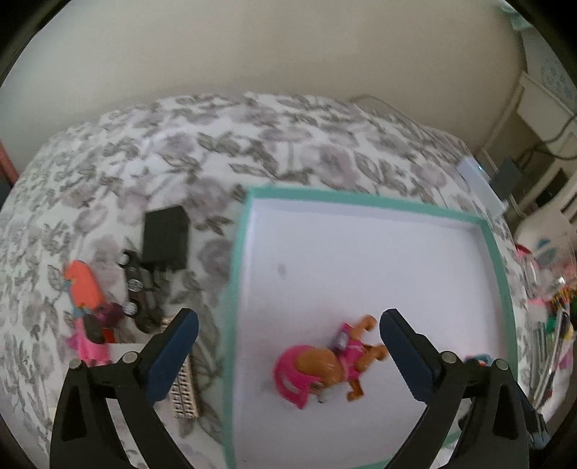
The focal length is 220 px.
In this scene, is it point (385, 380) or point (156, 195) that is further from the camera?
point (156, 195)

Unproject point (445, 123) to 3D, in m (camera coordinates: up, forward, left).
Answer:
(0.292, 0.360, -0.372)

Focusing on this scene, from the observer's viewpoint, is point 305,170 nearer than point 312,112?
Yes

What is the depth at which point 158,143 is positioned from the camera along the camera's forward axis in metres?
0.263

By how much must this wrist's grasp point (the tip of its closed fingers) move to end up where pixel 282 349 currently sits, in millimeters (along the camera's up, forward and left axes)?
(-42, 24, 3)

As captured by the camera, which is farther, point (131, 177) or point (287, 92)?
point (287, 92)

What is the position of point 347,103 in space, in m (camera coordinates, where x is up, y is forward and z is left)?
(0.276, 0.348, -0.114)

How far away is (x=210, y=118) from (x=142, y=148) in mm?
117

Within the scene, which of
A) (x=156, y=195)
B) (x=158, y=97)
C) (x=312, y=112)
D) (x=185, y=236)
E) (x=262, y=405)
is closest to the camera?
(x=262, y=405)

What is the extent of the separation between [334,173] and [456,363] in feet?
0.757

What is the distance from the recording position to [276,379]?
0.390ft

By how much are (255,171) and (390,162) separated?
18.2cm

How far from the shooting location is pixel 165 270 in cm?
17.4

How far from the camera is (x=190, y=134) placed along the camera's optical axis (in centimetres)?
27.3

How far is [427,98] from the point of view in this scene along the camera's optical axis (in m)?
0.325

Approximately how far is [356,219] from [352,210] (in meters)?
0.010

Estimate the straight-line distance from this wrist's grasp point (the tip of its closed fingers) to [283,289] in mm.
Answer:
47

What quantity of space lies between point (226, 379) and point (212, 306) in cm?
6.6

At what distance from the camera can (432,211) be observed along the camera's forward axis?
20.1 cm

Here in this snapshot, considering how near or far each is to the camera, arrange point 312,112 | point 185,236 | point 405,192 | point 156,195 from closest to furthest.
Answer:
point 185,236, point 156,195, point 405,192, point 312,112

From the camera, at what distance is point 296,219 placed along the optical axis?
0.684 feet

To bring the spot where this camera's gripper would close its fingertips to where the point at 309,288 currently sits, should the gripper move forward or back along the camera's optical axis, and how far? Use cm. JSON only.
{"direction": "forward", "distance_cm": 4.9}

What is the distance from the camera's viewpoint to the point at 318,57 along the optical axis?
0.303 metres

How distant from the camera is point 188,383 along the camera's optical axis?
0.414 feet

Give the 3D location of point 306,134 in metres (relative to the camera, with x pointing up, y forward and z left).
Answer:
(0.160, 0.281, -0.026)

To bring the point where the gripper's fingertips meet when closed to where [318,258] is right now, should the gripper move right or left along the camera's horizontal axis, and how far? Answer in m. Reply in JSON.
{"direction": "right", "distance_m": 0.027}

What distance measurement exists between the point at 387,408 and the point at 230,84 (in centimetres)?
55.7
